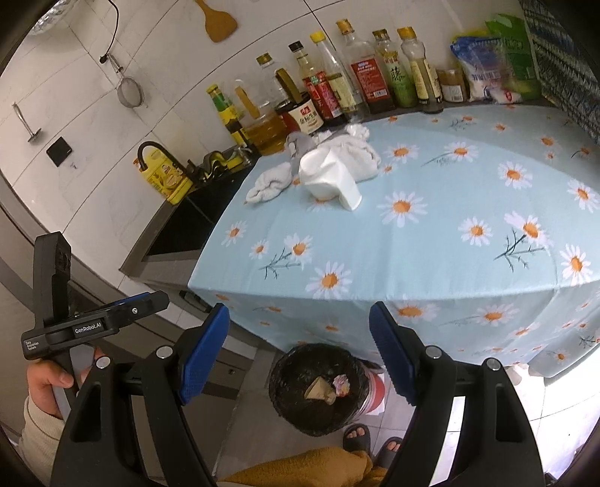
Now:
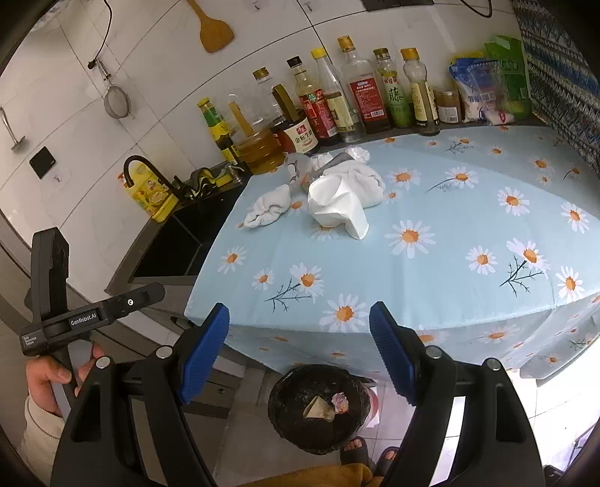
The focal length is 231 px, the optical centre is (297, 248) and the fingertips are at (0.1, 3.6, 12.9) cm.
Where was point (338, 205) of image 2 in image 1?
[327, 175]
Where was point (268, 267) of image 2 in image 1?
[265, 238]
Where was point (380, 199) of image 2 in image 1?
[374, 172]
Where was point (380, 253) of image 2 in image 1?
[370, 222]
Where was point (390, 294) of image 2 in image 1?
[376, 262]
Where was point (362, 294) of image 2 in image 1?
[348, 261]
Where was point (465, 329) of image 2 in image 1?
[454, 303]
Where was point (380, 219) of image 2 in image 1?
[374, 191]
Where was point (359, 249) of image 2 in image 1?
[350, 219]
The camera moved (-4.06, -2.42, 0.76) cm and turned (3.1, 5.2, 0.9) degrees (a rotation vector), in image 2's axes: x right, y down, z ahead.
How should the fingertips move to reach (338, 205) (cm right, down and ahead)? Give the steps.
Same point in image 1: (327, 175)
Lens distortion: small
With the camera's turn undone = (327, 175) rotated by (-3.1, -5.2, -0.9) degrees = (305, 189)
Disparity in x = 305 - 338 = -33 px
Pixels from centre = 305 - 297 = 8 px
Depth = (focal length × move right - pixels from centre × move ahead) / disparity = (231 × (-4.06) - 8 × 0.76) / (-33) = (-937.86 - 6.08) / (-33) = -943.94 / (-33) = 28.6 cm
Right of the camera ≈ 5.3 cm
Down from the camera ≈ -5.4 cm
From the fingertips = (right, down, depth) - fingertips = (5.3, -5.4, 28.6) - (0.1, 3.6, 12.9) = (5.2, -9.0, 15.7) cm
Would closing now pinch that exact spot? no
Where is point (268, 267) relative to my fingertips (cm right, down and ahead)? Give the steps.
Same point in image 1: (265, 238)
Lens distortion: small
With the camera's turn undone = (265, 238) rotated by (-3.1, -5.2, -0.9) degrees = (243, 251)
Disparity in x = 243 - 268 = -25 px
Pixels from centre = 243 - 297 = -54 px
Depth = (focal length × move right - pixels from centre × move ahead) / disparity = (231 × (-4.06) - (-54) × 0.76) / (-25) = (-937.86 - (-41.04)) / (-25) = -896.82 / (-25) = 35.9 cm
Right of the camera = (x - centre x) × depth / focal length = (268 - 297) × 35.9 / 231 = -4.5 cm
Down from the camera = (y - centre y) × depth / focal length = (267 - 248) × 35.9 / 231 = 3.0 cm
From the fingertips = (right, down, depth) - fingertips = (-4.5, 3.0, 35.9) - (0.1, 3.6, 12.9) = (-4.6, -0.6, 23.0) cm
Would closing now pinch that exact spot? no
